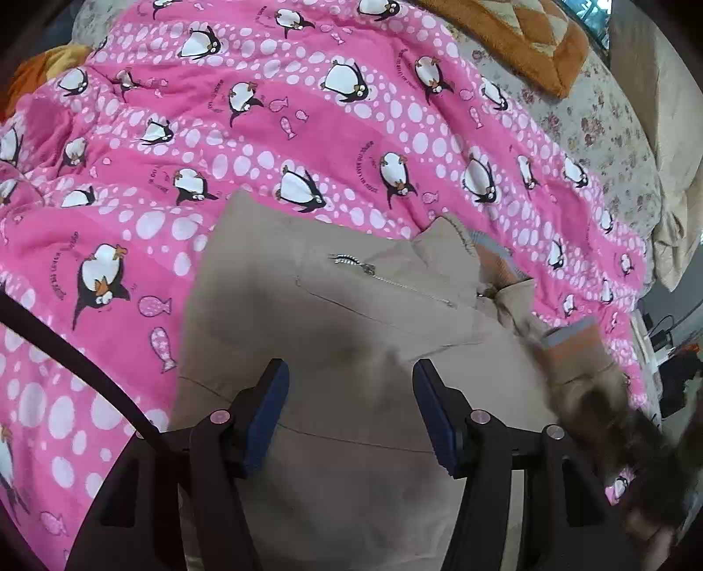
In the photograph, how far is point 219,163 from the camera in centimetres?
21.3

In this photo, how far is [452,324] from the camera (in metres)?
0.19

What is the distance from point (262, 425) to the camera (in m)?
0.08

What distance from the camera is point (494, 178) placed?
0.866ft

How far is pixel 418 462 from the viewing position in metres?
0.12

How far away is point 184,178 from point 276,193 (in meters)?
0.09

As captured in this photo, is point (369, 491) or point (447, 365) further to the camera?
point (447, 365)

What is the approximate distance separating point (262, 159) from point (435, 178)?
182mm

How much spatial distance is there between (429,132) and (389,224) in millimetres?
116

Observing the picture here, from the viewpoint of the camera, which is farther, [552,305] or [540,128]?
[552,305]

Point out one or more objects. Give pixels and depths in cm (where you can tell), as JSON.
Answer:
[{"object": "black cable", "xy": [79, 364]}, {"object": "pink penguin-print blanket", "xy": [263, 131], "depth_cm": 22.2}, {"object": "floral sheet", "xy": [606, 131]}, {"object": "orange patterned cloth", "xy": [519, 39]}, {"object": "beige jacket", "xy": [307, 307], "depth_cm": 14.6}]

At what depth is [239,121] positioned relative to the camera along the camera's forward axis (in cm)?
21.1

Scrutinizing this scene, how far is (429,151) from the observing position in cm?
25.5

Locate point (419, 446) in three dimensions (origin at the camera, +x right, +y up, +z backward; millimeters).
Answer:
(35, -80, -122)

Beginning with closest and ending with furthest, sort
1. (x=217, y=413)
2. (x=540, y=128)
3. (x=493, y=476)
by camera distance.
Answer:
(x=493, y=476), (x=217, y=413), (x=540, y=128)

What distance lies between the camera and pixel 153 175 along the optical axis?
17.4 cm

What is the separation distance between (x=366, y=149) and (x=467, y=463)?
0.891ft

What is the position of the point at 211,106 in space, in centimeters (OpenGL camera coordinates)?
(-14.6, 19.7, -20.2)
